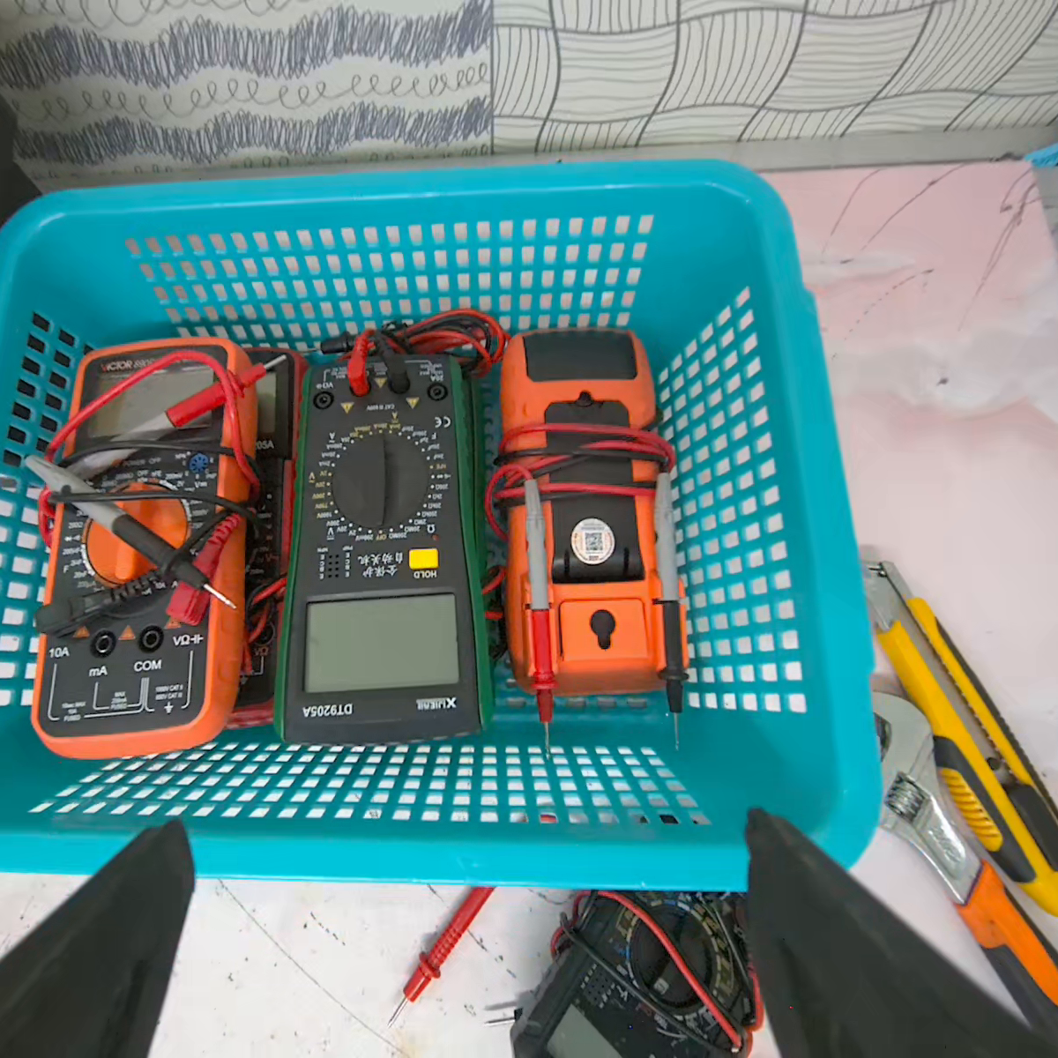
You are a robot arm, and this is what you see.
Between the basket and the orange multimeter @ [137, 674], the one that lies farther from the camera is the basket.
The real width of the green multimeter @ [384, 629] is roughly 3 inches.
Lengthwise, the green multimeter @ [384, 629] comes in at around 6 inches.
